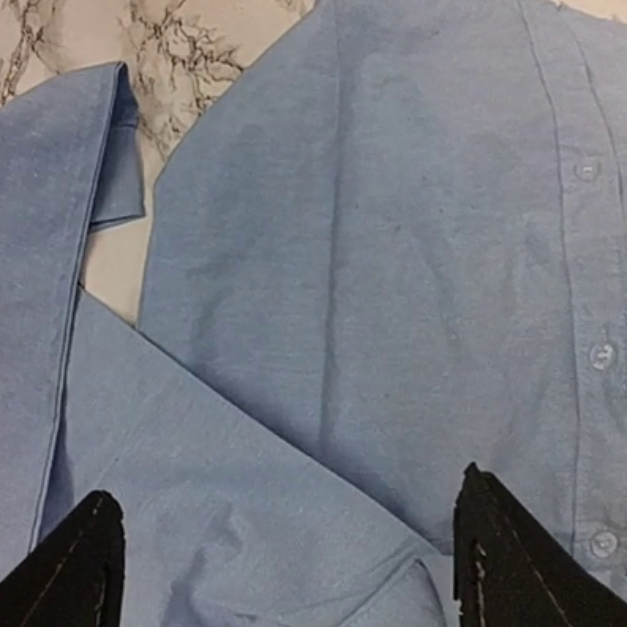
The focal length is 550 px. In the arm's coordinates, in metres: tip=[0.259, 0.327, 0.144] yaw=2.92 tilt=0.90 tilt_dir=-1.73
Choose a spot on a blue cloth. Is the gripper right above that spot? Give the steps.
Blue cloth: at (477, 225)
Going straight down, the gripper lands at: (300, 502)
Offset right in the picture ~ 0.088 m
Offset up in the picture ~ 0.120 m
Picture right, in the arm's axes = (cos(yaw), sin(yaw)) = (cos(2.92), sin(2.92)) = (-0.976, 0.220)
Picture up, in the arm's axes = (-sin(yaw), cos(yaw)) = (-0.220, -0.976)
Move = offset right * picture right + offset up * picture up = 0.088 * (-0.976, 0.220) + 0.120 * (-0.220, -0.976) = (-0.112, -0.098) m
Goal = tip + move = (0.259, 0.327) + (-0.112, -0.098) = (0.147, 0.229) m
Distance to move = sqrt((-0.112)**2 + (-0.098)**2) = 0.149 m
Lined up (within 0.02 m)? 0.149 >= 0.02, so no
